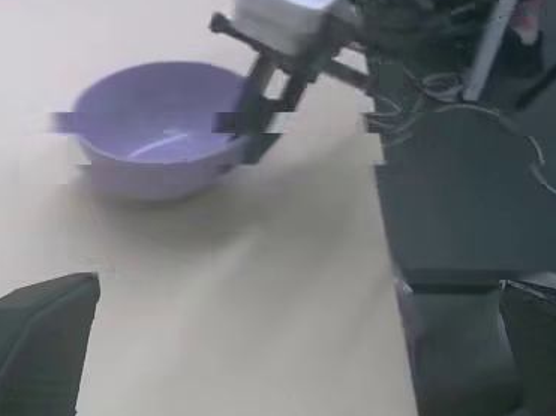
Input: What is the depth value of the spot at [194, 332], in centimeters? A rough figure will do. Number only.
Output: 34
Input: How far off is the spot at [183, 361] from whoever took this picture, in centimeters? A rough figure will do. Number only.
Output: 32
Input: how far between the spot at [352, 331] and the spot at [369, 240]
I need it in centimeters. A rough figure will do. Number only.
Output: 7
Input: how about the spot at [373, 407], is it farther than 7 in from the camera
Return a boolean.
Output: true
